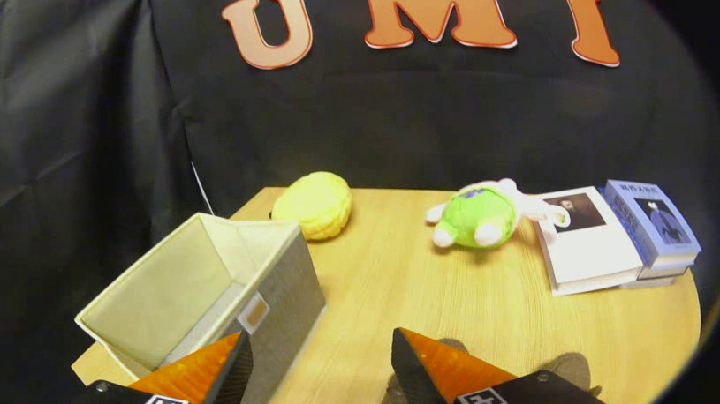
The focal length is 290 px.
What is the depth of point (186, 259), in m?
0.371
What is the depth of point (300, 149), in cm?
83.0
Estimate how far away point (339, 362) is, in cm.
31.7
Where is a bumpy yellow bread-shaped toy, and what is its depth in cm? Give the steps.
Location: (313, 205)
Edges: (288, 187), (347, 222)
Size in the image = √((347 − 288)² + (222 − 187)²) = 69 px
Real size ≈ 13.3 cm
Depth = focal length × real size / size in the image = 290 × 13.3 / 69 = 55.9 cm
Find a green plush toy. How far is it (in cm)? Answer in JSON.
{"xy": [485, 209], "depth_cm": 36.6}
